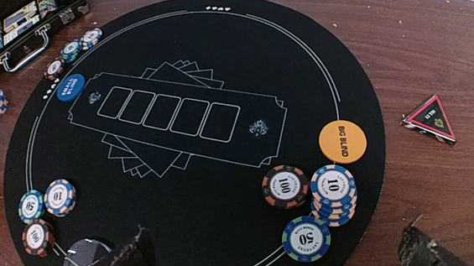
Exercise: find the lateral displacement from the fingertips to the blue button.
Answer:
It's 28.1 centimeters to the left.
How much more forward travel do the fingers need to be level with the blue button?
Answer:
24.3 centimeters from the fingertips.
